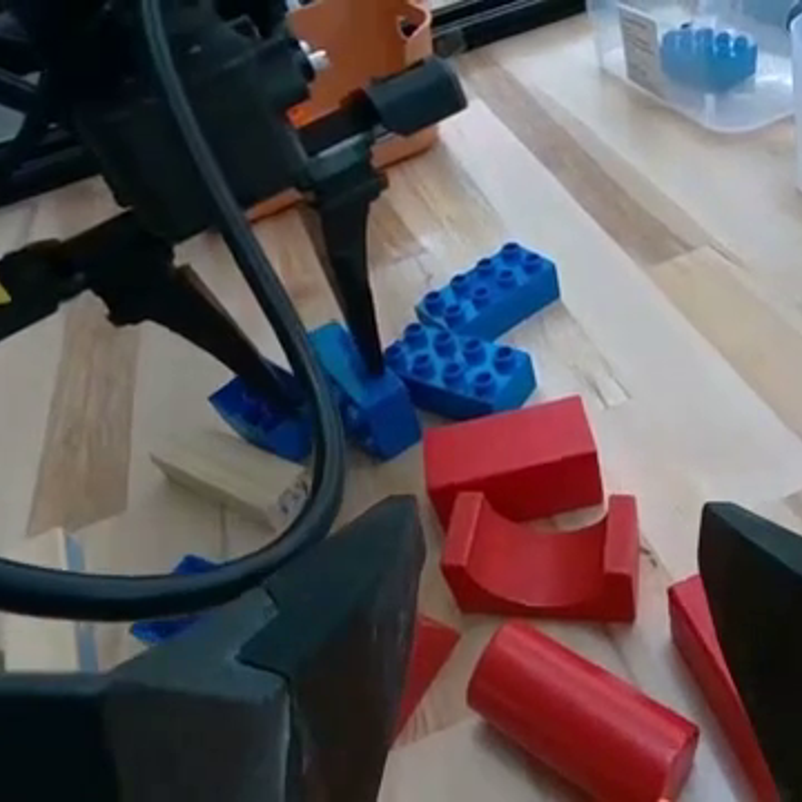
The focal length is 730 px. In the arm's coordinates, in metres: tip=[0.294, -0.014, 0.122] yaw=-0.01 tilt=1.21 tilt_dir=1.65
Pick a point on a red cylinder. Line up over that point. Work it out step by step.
Red cylinder: pixel (611, 738)
Where the gripper would land: (638, 791)
Error right in the picture ≈ -0.005 m
Error up in the picture ≈ 0.012 m
Picture right, in the arm's axes = (cos(yaw), sin(yaw)) = (cos(-0.01), sin(-0.01)) = (1.000, -0.010)
Picture up, in the arm's axes = (-sin(yaw), cos(yaw)) = (0.010, 1.000)
Move = error right × picture right + error up × picture up = -0.005 × (1.000, -0.010) + 0.012 × (0.010, 1.000) = (-0.005, 0.012) m
New position = tip + move = (0.294, -0.014) + (-0.005, 0.012) = (0.289, -0.002) m
Length of the move = √((-0.005)² + 0.012²) = 0.013 m
Lined up before moving (within 0.02 m)? 0.013 < 0.02, so yes
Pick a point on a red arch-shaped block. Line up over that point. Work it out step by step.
Red arch-shaped block: pixel (522, 571)
Where the gripper would land: (638, 791)
Error right in the picture ≈ -0.030 m
Error up in the picture ≈ 0.075 m
Picture right, in the arm's axes = (cos(yaw), sin(yaw)) = (cos(-0.01), sin(-0.01)) = (1.000, -0.010)
Picture up, in the arm's axes = (-sin(yaw), cos(yaw)) = (0.010, 1.000)
Move = error right × picture right + error up × picture up = -0.030 × (1.000, -0.010) + 0.075 × (0.010, 1.000) = (-0.029, 0.075) m
New position = tip + move = (0.294, -0.014) + (-0.029, 0.075) = (0.265, 0.061) m
Length of the move = √((-0.029)² + 0.075²) = 0.080 m
Lined up before moving (within 0.02 m)? 0.080 ≥ 0.02, so no
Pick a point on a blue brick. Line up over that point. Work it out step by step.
Blue brick: pixel (502, 290)
Where the gripper would land: (638, 791)
Error right in the picture ≈ -0.035 m
Error up in the picture ≈ 0.225 m
Picture right, in the arm's axes = (cos(yaw), sin(yaw)) = (cos(-0.01), sin(-0.01)) = (1.000, -0.010)
Picture up, in the arm's axes = (-sin(yaw), cos(yaw)) = (0.010, 1.000)
Move = error right × picture right + error up × picture up = -0.035 × (1.000, -0.010) + 0.225 × (0.010, 1.000) = (-0.033, 0.225) m
New position = tip + move = (0.294, -0.014) + (-0.033, 0.225) = (0.261, 0.211) m
Length of the move = √((-0.033)² + 0.225²) = 0.227 m
Lined up before moving (within 0.02 m)? 0.227 ≥ 0.02, so no
